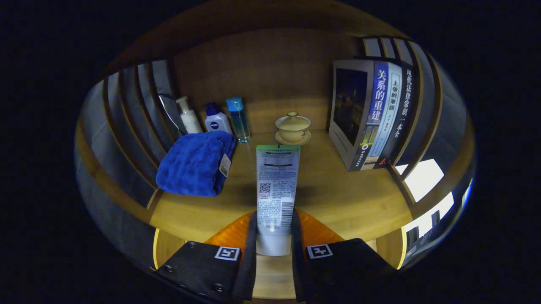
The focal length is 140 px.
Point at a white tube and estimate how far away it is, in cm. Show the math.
Location: (275, 195)
Endpoints: (256, 200), (294, 200)
Span in pixels = 294 − 256 = 38 px
Real span ≈ 3.6 cm
Distance = focal length × real span ÷ span in pixels = 140 × 3.6 ÷ 38 = 13.3 cm
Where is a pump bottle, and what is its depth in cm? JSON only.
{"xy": [188, 116], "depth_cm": 33.2}
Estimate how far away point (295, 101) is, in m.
0.345
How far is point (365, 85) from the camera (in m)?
0.144
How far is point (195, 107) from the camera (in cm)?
35.5
